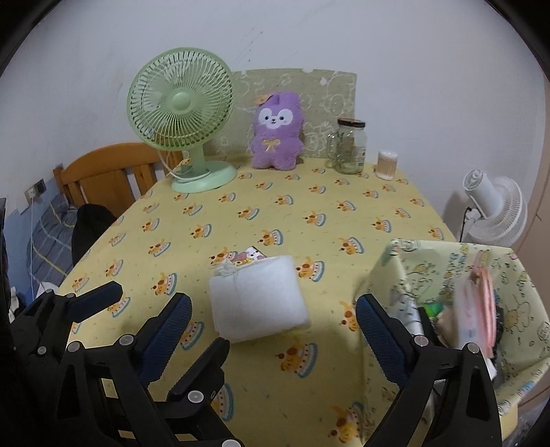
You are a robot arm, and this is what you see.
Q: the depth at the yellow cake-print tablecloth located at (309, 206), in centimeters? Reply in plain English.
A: 38.2 cm or so.
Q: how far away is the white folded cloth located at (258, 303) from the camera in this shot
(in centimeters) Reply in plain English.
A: 18.2 cm, roughly.
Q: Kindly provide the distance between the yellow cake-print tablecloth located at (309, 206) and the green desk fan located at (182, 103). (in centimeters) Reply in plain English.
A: ~30.3 cm
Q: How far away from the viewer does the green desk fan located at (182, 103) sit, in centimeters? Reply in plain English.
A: Somewhere near 29.7 cm.
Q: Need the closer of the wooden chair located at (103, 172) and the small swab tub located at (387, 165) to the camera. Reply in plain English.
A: It looks like the small swab tub is nearer.
